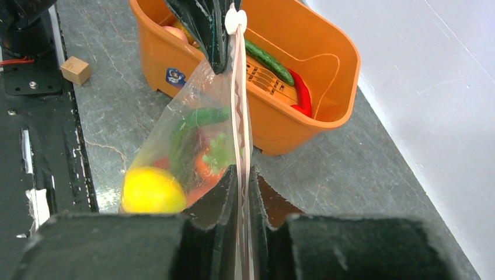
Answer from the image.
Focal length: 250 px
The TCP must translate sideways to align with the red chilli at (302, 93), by 12.5 cm right.
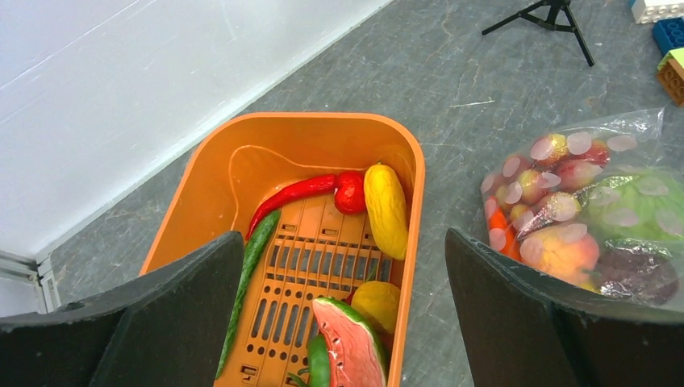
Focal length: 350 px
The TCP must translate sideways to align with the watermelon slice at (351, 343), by 0.6 cm right.
